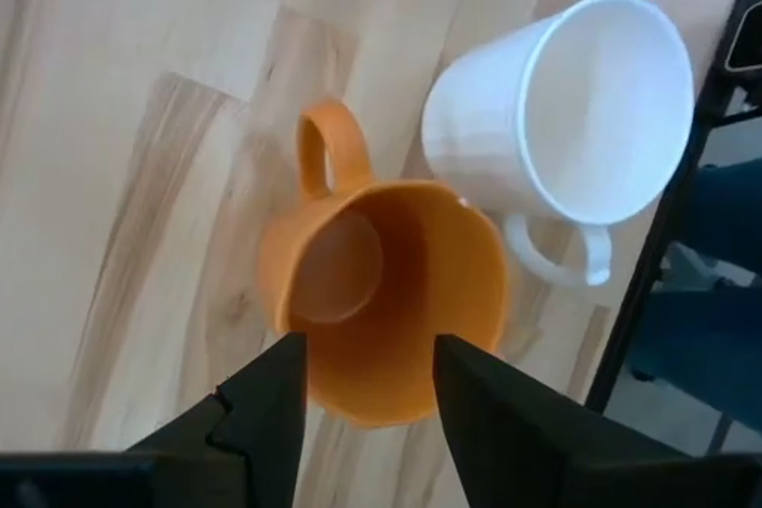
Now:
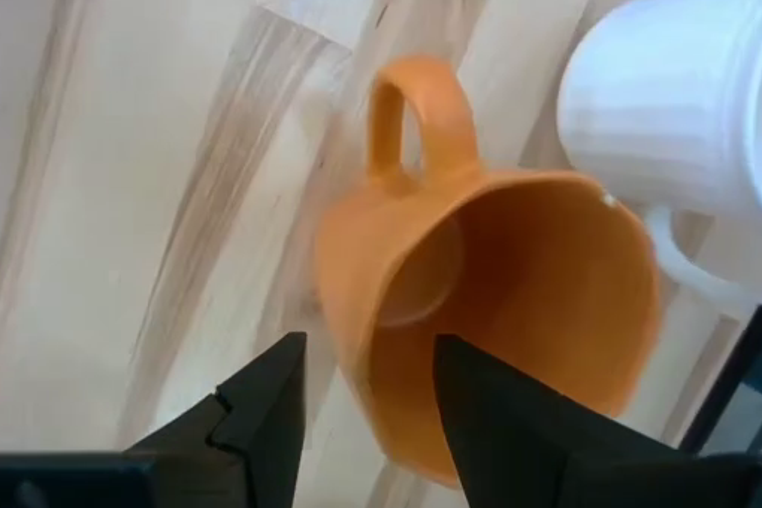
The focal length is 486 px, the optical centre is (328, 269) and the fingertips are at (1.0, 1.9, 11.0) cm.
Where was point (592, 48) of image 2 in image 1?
[446, 89]
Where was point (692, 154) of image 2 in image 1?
[506, 168]
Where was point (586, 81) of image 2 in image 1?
[446, 115]
